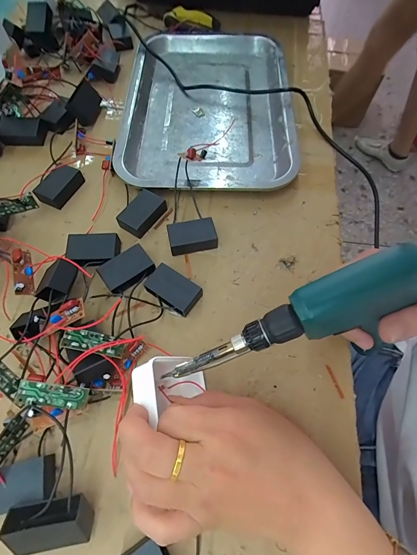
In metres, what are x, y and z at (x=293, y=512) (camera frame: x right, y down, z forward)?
(0.047, 0.131, 0.163)

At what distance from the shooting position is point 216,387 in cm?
24.6

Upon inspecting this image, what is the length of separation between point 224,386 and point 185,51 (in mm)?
499

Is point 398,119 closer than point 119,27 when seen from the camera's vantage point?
No

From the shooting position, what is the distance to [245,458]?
0.160 meters

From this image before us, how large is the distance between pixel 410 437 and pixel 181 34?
1.941 ft

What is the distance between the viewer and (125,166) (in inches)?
13.10

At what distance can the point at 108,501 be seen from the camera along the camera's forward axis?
0.693ft

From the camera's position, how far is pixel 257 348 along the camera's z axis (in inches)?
7.46

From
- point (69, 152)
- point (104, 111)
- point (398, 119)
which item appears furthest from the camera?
point (398, 119)

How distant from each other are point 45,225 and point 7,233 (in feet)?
0.129

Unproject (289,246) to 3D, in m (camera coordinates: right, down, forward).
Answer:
(0.085, -0.032, 0.304)

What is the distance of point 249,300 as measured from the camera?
0.280 m

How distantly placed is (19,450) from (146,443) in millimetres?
140

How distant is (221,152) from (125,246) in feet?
0.561

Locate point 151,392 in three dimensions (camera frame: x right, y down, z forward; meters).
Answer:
(-0.038, 0.077, 0.195)

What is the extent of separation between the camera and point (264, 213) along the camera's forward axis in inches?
12.68

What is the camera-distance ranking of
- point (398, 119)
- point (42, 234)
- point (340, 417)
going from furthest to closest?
1. point (398, 119)
2. point (42, 234)
3. point (340, 417)

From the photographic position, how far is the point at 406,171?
4.876ft

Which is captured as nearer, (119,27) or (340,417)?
(340,417)

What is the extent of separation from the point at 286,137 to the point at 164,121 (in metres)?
0.160

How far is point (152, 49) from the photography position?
0.435 meters

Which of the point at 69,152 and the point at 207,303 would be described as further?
the point at 69,152
